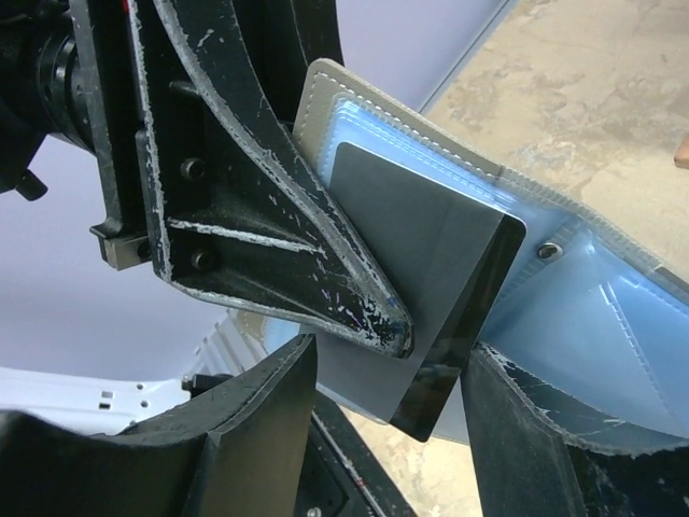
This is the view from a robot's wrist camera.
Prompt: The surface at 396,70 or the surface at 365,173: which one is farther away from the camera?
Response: The surface at 396,70

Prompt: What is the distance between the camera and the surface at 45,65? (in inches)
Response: 7.1 inches

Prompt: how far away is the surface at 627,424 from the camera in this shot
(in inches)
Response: 4.2 inches

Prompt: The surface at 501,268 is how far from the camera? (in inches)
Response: 4.3 inches

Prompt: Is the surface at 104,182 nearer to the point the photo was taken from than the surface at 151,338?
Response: Yes

